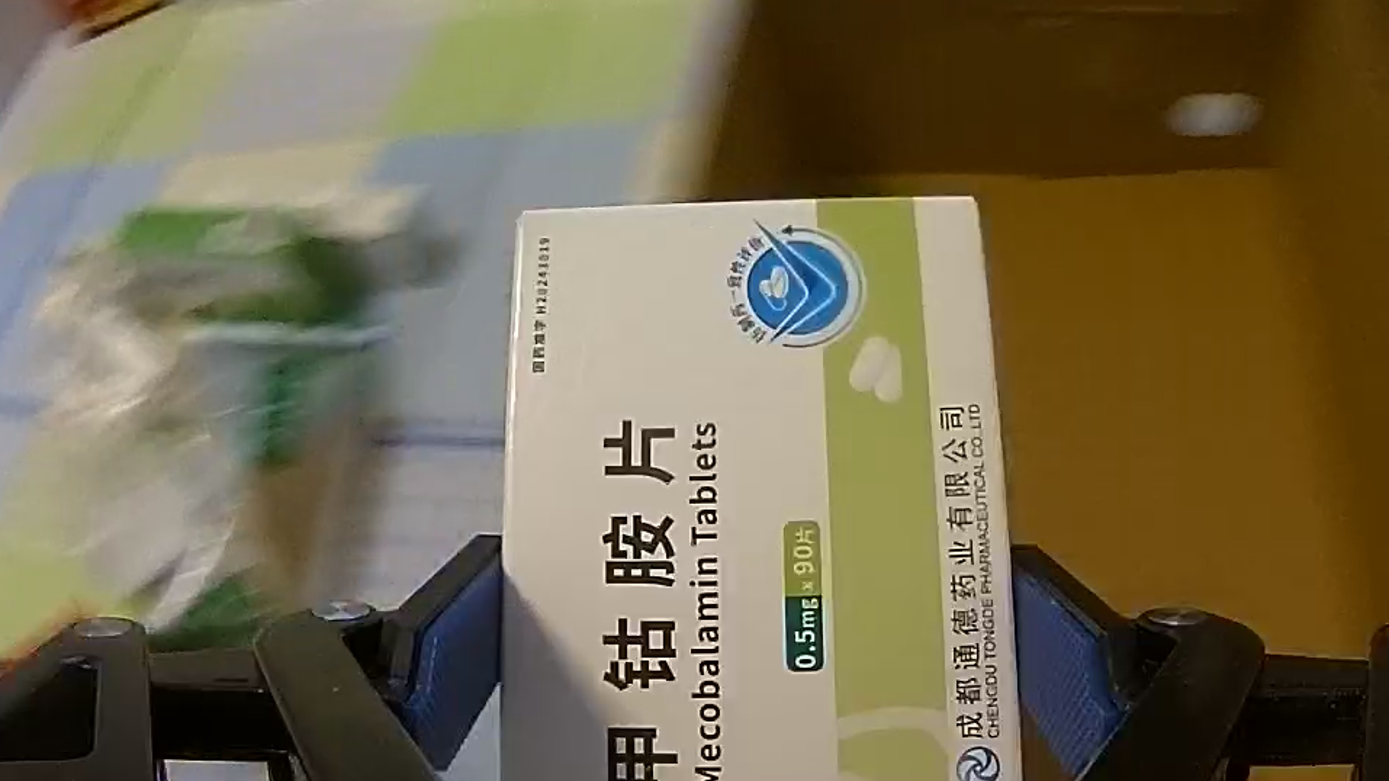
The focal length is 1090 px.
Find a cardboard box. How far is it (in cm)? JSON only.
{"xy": [755, 540], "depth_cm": 12.2}
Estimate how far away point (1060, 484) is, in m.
0.367
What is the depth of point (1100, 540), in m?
0.352
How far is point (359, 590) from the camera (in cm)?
38.6
